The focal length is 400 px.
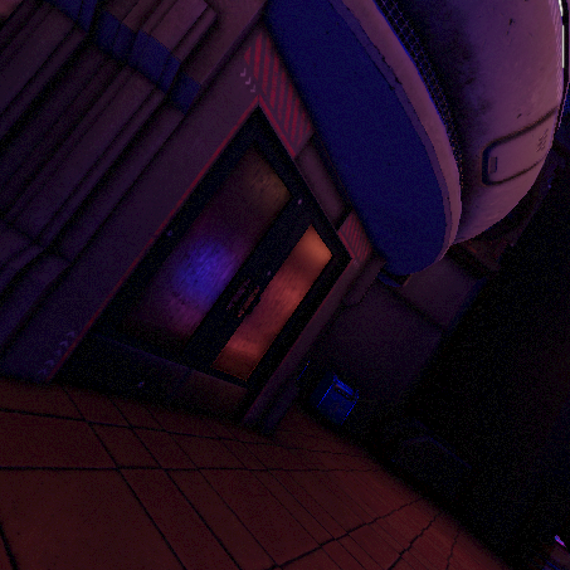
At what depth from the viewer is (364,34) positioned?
237 cm

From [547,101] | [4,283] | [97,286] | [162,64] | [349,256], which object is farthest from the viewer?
[349,256]

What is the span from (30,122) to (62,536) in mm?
2239

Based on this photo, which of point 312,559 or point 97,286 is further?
point 312,559

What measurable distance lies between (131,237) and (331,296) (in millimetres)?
3240

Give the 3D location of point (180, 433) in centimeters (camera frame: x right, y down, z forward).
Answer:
(-95, 132, 363)

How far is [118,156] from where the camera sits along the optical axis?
2376 millimetres

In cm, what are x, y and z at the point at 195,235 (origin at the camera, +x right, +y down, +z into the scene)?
(-76, -42, 332)

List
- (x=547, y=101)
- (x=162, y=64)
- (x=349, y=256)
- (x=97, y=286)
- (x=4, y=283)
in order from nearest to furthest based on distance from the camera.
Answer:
1. (x=4, y=283)
2. (x=162, y=64)
3. (x=97, y=286)
4. (x=547, y=101)
5. (x=349, y=256)

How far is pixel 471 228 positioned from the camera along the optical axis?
4.85m

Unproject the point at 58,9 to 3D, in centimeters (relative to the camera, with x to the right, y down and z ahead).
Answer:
(-134, -164, 220)

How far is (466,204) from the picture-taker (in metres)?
4.29

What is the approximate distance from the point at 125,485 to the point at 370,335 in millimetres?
10131

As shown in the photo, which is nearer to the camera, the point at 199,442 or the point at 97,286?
the point at 97,286

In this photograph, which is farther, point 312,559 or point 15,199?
point 312,559

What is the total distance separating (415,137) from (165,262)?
2.13m

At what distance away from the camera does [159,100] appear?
239cm

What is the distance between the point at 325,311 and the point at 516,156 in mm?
2833

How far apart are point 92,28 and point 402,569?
5.48 metres

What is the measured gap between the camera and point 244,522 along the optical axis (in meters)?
2.98

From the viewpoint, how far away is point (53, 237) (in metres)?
2.29

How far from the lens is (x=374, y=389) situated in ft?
39.6

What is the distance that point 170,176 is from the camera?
2.73 m
